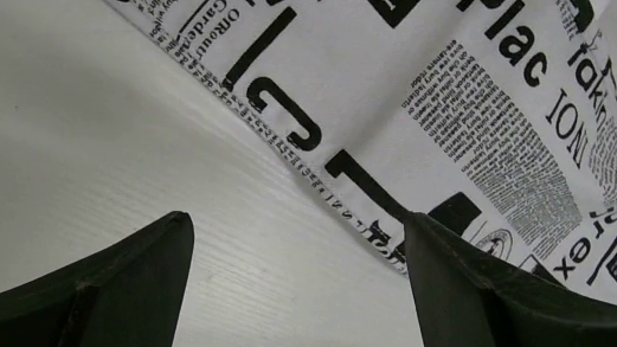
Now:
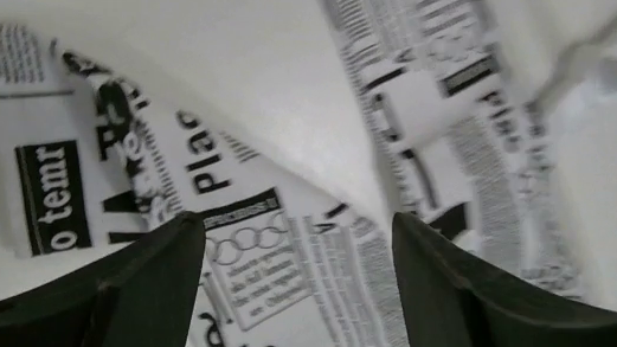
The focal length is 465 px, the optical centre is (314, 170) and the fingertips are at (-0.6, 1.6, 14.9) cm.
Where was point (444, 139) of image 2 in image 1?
[403, 110]
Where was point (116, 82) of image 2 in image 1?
out of view
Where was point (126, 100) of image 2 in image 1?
out of view
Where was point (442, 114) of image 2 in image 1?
[391, 61]
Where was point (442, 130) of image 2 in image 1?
[395, 95]
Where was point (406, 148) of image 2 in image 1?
[336, 152]
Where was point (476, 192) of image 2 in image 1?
[479, 171]
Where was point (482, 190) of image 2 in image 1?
[490, 165]
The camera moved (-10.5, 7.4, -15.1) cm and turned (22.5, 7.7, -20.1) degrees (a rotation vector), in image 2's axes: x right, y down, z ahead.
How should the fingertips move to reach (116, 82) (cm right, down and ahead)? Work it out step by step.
Same point in image 1: out of view, so can't triangulate
Estimated depth ≈ 24.2 cm
Right of the camera = (x - centre x) × depth / focal length = (116 - 314) × 24.2 / 465 = -10.3 cm
Down from the camera = (y - centre y) × depth / focal length = (82 - 170) × 24.2 / 465 = -4.6 cm
Offset = (right, down, depth) - fingertips = (-10.3, -4.6, 24.2) - (-0.6, 1.6, 14.9) = (-9.7, -6.2, 9.3) cm
Is that point where the fingertips would close? no
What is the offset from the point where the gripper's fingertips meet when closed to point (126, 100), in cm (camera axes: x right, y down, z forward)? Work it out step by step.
Same point in image 1: out of view, so can't triangulate
Estimated depth ≈ 24.4 cm
Right of the camera = (x - centre x) × depth / focal length = (126 - 314) × 24.4 / 465 = -9.9 cm
Down from the camera = (y - centre y) × depth / focal length = (100 - 170) × 24.4 / 465 = -3.7 cm
Offset = (right, down, depth) - fingertips = (-9.9, -3.7, 24.4) - (-0.6, 1.6, 14.9) = (-9.3, -5.3, 9.5) cm
Is that point where the fingertips would close? no
